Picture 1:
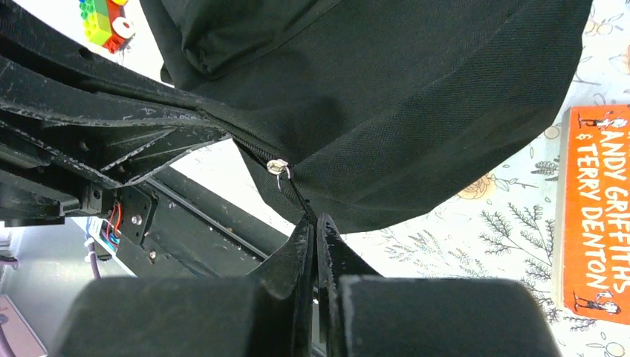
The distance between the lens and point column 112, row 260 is forty-eight centimetres.
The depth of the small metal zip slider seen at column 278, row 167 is seventeen centimetres.
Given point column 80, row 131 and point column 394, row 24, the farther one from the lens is point column 394, row 24.
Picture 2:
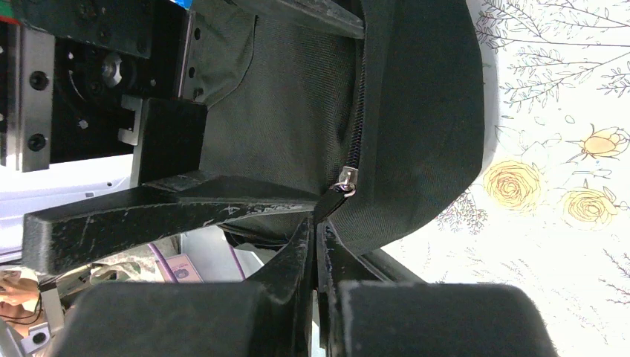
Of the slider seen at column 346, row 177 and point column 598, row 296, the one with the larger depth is point column 598, row 296.
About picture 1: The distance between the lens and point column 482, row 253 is twenty-five centimetres.
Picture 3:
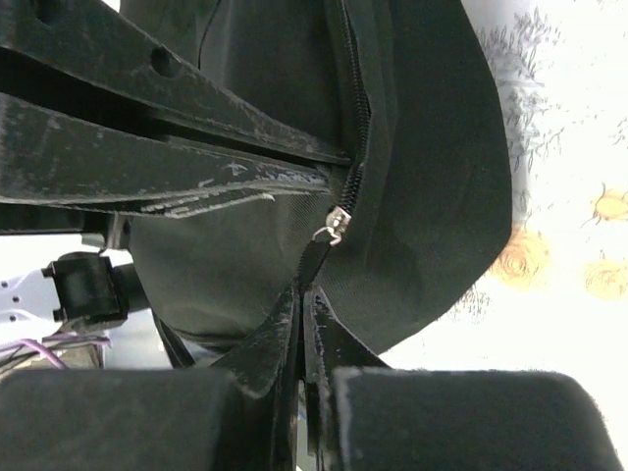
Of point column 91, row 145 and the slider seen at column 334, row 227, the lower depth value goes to point column 91, row 145.
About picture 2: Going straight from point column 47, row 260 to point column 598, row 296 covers twenty-seven centimetres.
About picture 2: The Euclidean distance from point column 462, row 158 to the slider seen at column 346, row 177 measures ten centimetres.
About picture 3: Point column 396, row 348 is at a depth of thirty centimetres.
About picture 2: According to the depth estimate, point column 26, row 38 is ten centimetres from the camera.
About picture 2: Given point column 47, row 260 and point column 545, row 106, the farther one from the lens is point column 545, row 106.
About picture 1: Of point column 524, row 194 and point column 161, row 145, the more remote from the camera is point column 524, row 194.
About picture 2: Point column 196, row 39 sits seventeen centimetres from the camera.
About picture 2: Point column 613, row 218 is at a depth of eighteen centimetres.
